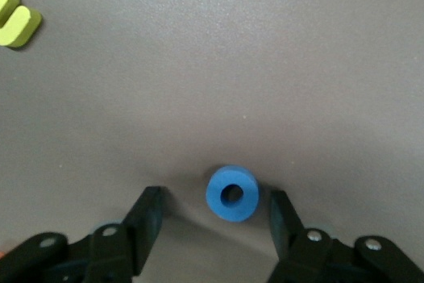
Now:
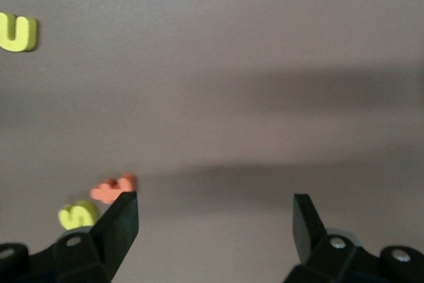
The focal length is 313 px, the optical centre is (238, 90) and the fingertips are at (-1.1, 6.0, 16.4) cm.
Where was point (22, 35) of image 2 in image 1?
[12, 29]
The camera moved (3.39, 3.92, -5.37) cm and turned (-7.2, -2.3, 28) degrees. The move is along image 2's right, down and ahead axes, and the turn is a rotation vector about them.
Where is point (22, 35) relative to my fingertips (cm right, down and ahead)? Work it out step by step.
Same point in image 1: (12, 29)
Lens distortion: small
Without the rotation = (12, 29) rotated by (7.2, 2.3, -28) degrees = (17, 101)
Disparity in y = 101 - 35 = 66 px
Pixels from centre = 101 - 90 = 11 px
Depth = (focal length × move down - pixels from centre × move ahead) / disparity = (313 × 3.92 - 11 × (-5.37)) / 66 = (1226.96 - (-59.07)) / 66 = 1286.03 / 66 = 19.5 cm
Right of the camera ≈ -13.6 cm
Down from the camera ≈ -3.5 cm
Offset = (right, down, depth) - fingertips = (-13.6, -3.5, 19.5) - (-1.1, 6.0, 16.4) = (-12.5, -9.5, 3.1) cm
Would closing now pinch that exact spot? no
